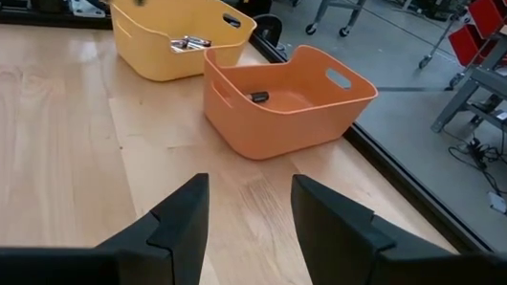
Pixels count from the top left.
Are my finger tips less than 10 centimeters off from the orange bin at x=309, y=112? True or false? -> false
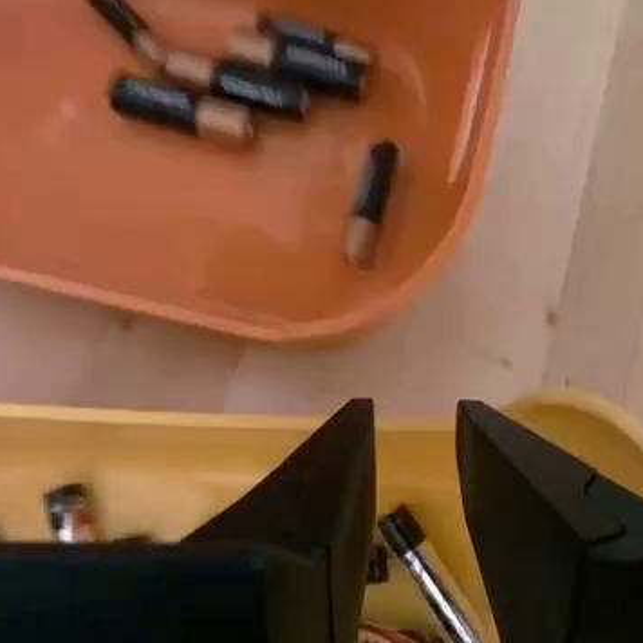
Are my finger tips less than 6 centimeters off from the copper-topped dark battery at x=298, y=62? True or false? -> false
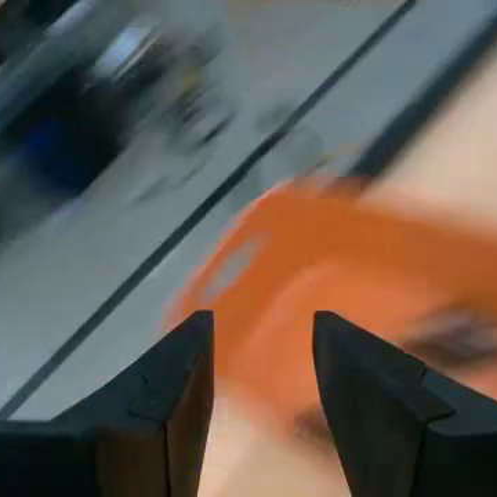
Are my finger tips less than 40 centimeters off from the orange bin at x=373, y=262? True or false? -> true
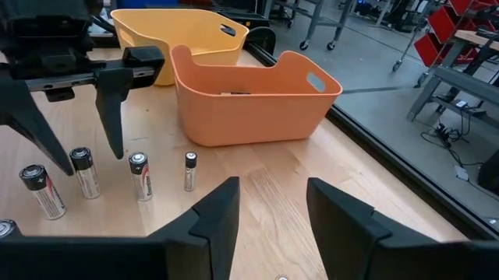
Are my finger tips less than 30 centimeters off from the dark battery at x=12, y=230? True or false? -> true
